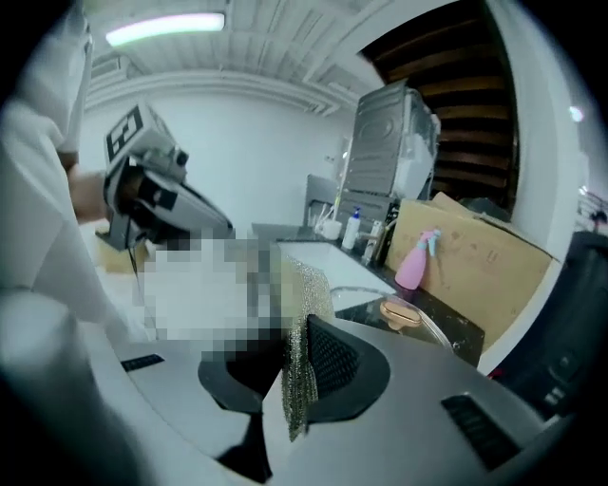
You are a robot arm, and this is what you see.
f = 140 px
**What's the camera's distance to point [308, 219] in m? Roughly is fine. Tell me briefly.**
Approximately 2.4 m.

**Is point [250, 153] or is point [342, 168] the farther one from the camera? Tell me briefly.**
point [342, 168]

**Of point [320, 350] and point [366, 280], which lies nearer to the camera? Tell me briefly.**
Point [320, 350], by the look of it.

**Point [329, 179] is less than 4 m from camera, true?**
Yep

**From where this photo was taken, how far away is point [261, 180] in m? Roughly is fine. Tell me briefly.**
2.1 m, roughly.

